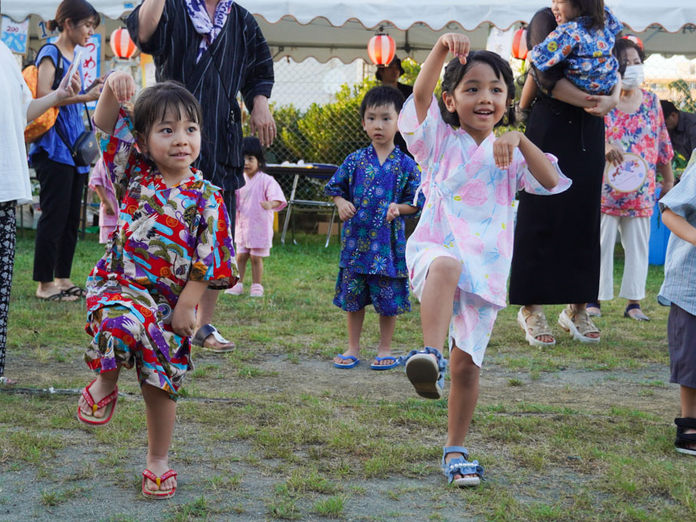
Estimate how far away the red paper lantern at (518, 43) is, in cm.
1053.9
